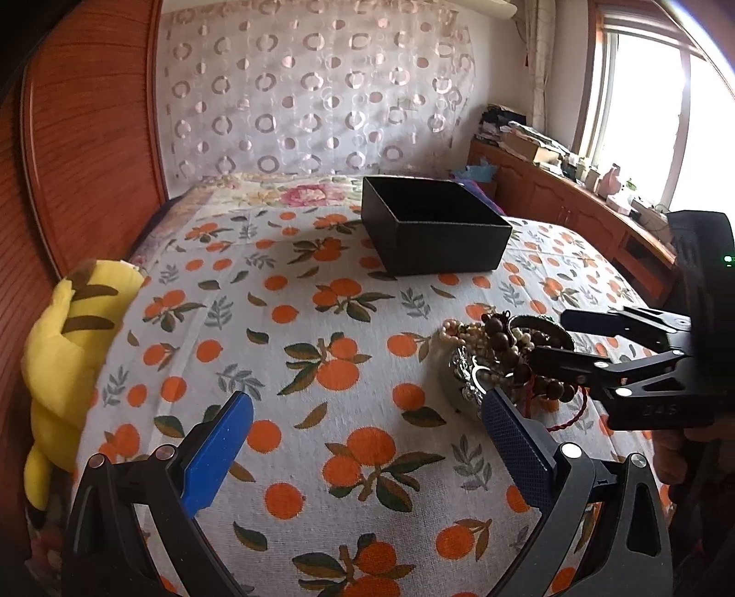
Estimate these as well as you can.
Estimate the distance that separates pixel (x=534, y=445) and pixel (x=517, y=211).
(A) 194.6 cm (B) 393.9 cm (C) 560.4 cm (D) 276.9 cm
A
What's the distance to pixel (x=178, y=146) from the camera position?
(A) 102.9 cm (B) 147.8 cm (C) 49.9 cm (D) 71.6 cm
B
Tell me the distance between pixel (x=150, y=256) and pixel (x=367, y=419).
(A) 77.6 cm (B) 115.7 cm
A
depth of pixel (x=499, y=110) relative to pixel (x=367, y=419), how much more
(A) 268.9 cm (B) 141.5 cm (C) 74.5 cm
B
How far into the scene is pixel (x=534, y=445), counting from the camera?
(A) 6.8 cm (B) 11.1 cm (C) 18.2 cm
A
